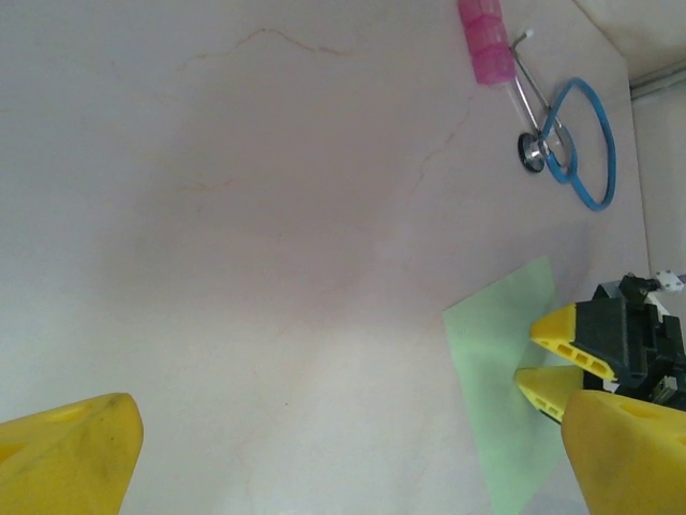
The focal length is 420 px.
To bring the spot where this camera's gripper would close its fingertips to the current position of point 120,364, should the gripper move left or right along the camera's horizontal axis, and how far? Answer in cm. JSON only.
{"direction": "left", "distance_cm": 10.2}

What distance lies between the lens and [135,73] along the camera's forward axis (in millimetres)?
207

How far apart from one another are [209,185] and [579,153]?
1.664 feet

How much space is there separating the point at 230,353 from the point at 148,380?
0.042 meters

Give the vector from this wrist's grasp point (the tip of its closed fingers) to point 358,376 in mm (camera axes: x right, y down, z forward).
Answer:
(8, 42, 179)

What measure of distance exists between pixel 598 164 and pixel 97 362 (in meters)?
0.641

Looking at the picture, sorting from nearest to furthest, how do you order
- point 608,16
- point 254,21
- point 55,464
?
point 55,464
point 254,21
point 608,16

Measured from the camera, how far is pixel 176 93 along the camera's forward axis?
8.61 inches

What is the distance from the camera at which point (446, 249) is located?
1.133ft

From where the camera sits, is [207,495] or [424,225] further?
[424,225]

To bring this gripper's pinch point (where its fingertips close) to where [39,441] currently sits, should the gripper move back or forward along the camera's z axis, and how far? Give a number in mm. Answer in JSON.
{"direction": "back", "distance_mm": 24}

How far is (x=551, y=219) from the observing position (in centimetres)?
47.3

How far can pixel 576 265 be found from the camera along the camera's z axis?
19.65 inches

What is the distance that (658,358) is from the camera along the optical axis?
29.1cm

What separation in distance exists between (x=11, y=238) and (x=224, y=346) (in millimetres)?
103

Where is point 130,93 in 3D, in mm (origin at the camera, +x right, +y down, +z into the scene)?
(-104, -80, 204)

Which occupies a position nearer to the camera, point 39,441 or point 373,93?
point 39,441

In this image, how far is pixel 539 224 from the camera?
453 millimetres

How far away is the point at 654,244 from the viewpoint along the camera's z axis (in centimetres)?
74.1

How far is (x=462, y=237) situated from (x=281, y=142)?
7.20 inches

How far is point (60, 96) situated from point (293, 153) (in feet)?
0.398

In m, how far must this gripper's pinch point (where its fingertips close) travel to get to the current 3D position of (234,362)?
0.142

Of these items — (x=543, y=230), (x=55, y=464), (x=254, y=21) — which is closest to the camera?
(x=55, y=464)

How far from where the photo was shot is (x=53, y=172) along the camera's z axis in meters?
0.180

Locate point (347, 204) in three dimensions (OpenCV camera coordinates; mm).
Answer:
(3, -35, 284)

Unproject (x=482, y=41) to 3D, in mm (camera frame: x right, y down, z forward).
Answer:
(134, -207, 401)

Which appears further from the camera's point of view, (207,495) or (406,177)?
(406,177)
